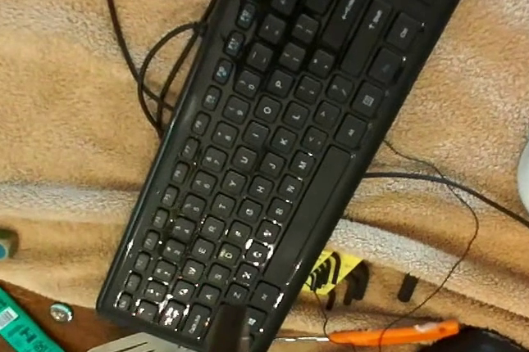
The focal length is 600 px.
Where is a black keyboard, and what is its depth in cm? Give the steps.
Location: (319, 33)
Opposite edges: (186, 85), (360, 179)
Size in pixels = √((360 − 186)² + (179 − 85)²) = 198 px
True size ≈ 13.6 cm
Distance from the camera = focal length × true size ÷ size in pixels = 600 × 13.6 ÷ 198 = 41.2 cm
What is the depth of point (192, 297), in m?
0.464
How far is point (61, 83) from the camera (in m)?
0.435
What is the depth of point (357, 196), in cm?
46.1
